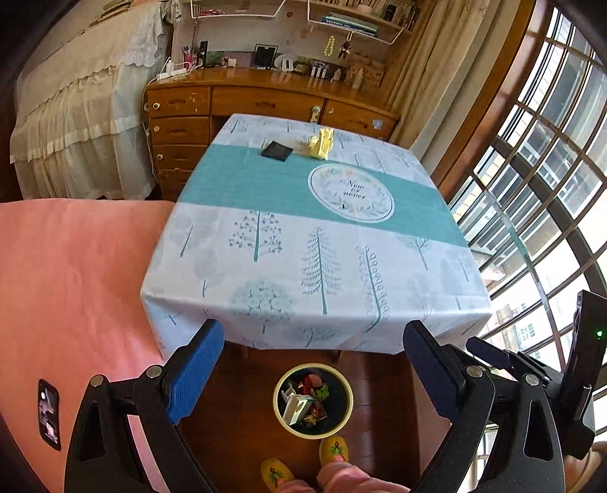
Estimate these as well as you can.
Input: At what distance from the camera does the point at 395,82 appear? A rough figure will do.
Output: 909 mm.
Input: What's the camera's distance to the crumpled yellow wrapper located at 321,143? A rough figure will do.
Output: 523 mm.
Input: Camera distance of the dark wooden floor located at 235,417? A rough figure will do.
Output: 720 mm.
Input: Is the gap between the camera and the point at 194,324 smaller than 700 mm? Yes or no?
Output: Yes.
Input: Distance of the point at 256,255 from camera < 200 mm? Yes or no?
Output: No.
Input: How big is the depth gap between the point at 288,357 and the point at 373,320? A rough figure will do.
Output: 580 mm.
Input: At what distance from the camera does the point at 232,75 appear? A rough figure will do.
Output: 811 mm.
